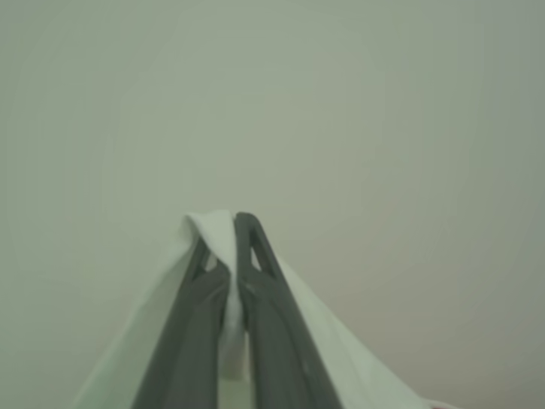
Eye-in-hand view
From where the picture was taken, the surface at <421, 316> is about 0.394m away.
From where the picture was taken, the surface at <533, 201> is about 0.422m away.
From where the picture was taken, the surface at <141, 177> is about 0.298m away.
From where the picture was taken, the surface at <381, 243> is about 0.369m away.
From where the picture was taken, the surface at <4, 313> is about 0.270m away.
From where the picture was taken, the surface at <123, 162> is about 0.295m away.
